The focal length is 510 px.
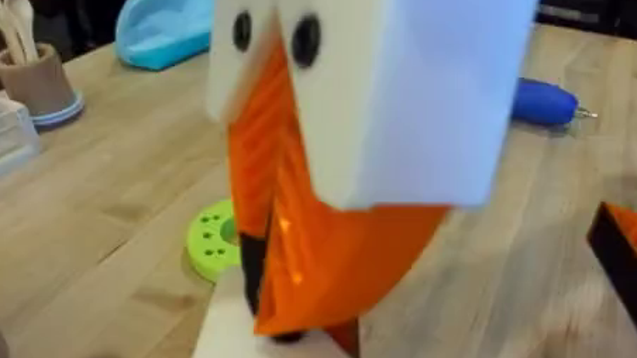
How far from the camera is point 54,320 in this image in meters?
0.35

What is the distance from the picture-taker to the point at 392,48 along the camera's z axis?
0.298ft

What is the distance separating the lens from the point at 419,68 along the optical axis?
9.3cm

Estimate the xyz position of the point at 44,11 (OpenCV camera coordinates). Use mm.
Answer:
(-1559, -951, 3086)

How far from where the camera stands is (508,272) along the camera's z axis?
0.39 m

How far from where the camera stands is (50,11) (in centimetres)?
306.4

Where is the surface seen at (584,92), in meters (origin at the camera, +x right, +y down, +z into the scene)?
(0.341, -0.111, 0.643)

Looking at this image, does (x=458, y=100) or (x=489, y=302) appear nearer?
(x=458, y=100)

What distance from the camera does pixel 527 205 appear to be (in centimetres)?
45.6

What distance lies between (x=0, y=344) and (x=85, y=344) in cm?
5.3

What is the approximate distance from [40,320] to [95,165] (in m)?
0.18

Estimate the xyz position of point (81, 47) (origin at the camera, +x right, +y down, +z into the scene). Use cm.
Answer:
(-119.3, -66.2, 270.9)

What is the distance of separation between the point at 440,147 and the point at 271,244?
0.06 meters

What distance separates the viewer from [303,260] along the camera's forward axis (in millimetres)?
125

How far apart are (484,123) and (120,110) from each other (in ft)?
1.83

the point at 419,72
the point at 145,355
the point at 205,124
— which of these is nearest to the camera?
the point at 419,72

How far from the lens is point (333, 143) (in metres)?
0.10

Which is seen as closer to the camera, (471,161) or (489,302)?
(471,161)

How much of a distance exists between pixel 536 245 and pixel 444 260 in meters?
0.08

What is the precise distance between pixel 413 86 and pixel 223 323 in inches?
2.93

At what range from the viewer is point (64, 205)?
0.46 m

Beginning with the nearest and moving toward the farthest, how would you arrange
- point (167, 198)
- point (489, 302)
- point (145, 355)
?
point (145, 355)
point (489, 302)
point (167, 198)

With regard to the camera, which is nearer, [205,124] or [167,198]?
[167,198]
